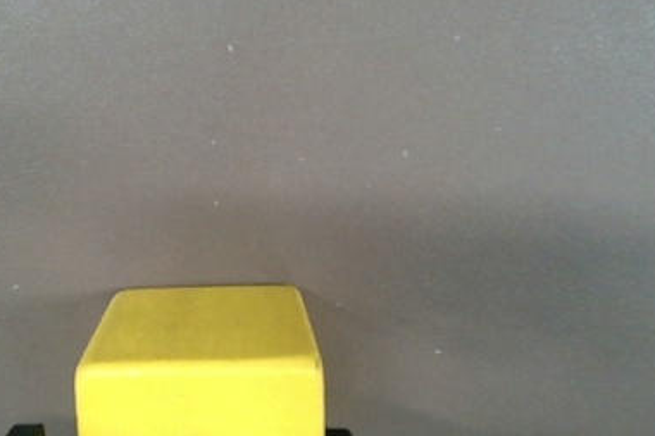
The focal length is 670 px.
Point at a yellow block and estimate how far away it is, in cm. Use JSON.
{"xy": [204, 431], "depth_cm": 13.2}
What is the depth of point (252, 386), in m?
0.131
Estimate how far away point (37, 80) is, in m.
0.167
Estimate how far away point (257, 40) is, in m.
0.163
